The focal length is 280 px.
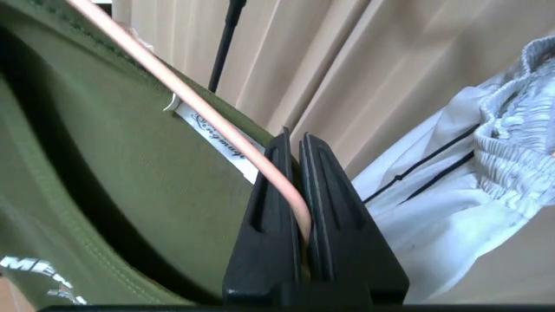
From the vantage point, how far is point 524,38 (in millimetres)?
417

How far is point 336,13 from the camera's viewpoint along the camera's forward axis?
23.91 inches

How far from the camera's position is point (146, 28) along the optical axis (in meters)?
1.178
